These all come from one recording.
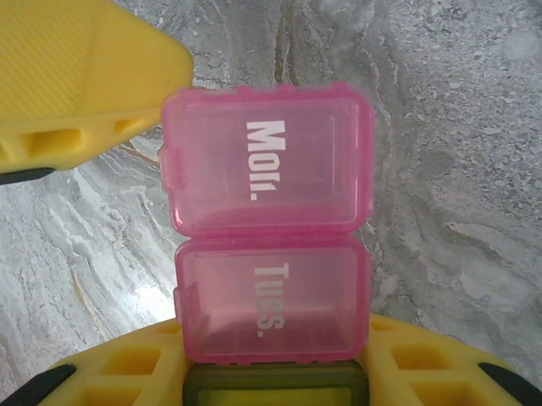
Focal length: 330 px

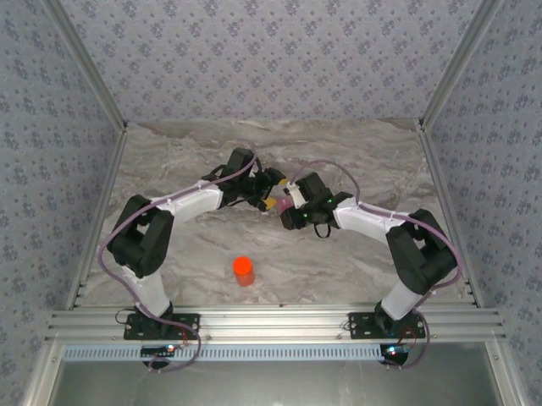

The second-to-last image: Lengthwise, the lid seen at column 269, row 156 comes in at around 0.040 m.
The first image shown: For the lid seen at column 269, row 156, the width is 0.027 m.
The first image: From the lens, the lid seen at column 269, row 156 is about 0.061 m away.
